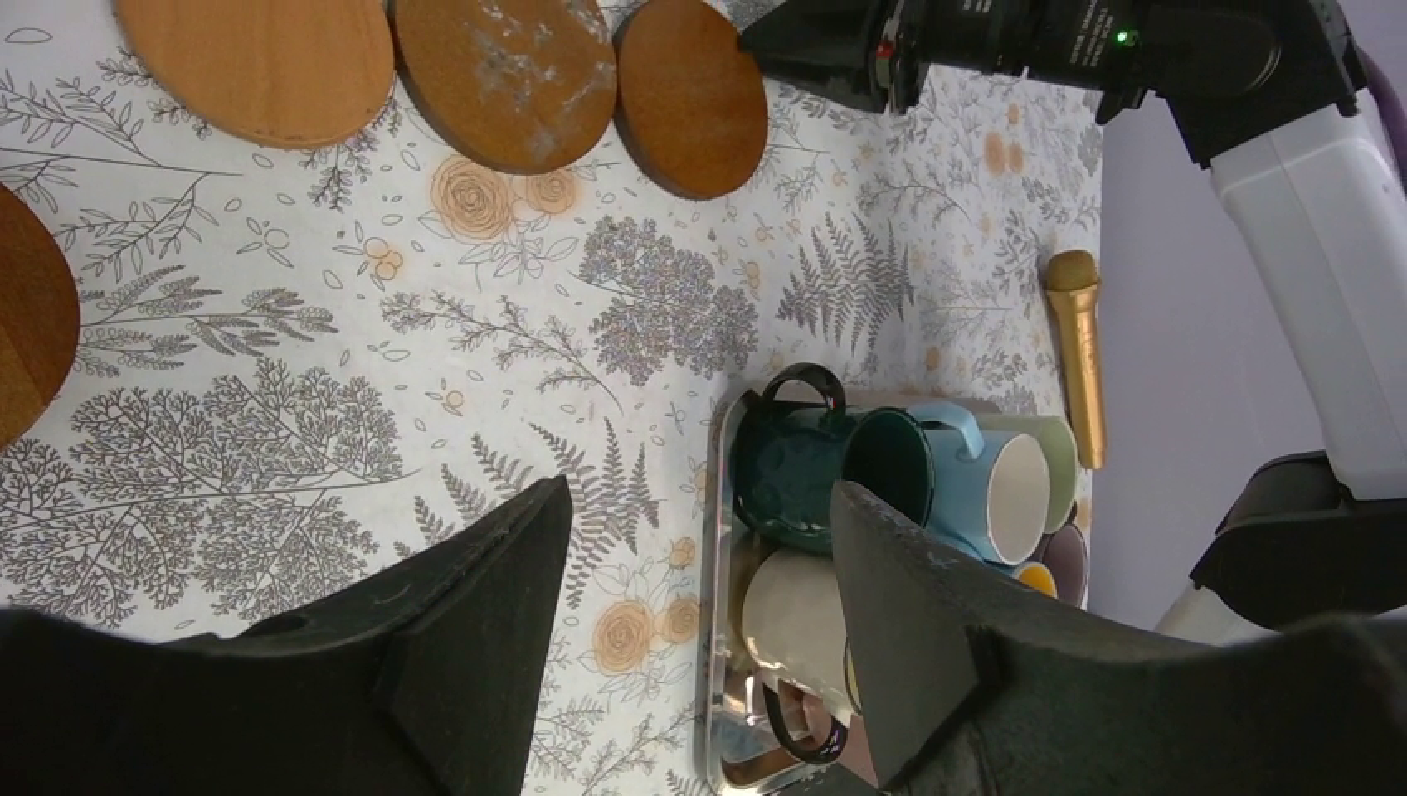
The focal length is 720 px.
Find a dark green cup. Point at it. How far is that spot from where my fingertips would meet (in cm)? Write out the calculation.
Where the fingertips would meet: pixel (696, 495), depth ≈ 14.9 cm
Dark green cup: pixel (788, 463), depth ≈ 40.2 cm
Forward = object depth - fingertip depth = 40.2 - 14.9 = 25.3 cm
Right of the fingertips ≈ 4.8 cm
Down from the fingertips ≈ 1.4 cm
Distance = √(forward² + right² + down²) = √(25.3² + 4.8² + 1.4²) = 25.8 cm
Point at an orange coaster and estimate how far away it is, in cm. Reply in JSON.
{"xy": [691, 123], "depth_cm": 39.2}
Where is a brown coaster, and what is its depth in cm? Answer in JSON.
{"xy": [276, 67], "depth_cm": 26.7}
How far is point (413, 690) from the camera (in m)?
0.071
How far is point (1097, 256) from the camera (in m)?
0.794
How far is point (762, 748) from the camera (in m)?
0.460
